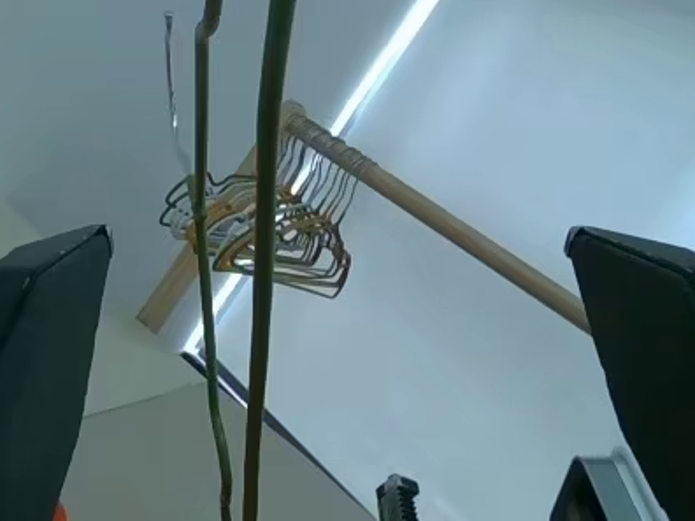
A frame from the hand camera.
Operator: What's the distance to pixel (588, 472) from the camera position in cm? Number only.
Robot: 23.4
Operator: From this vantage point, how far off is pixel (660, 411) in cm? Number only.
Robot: 8.7
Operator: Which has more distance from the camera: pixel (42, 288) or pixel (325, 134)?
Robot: pixel (325, 134)
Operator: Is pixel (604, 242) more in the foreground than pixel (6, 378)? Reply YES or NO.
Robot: NO
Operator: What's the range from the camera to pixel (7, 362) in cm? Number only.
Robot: 6.5
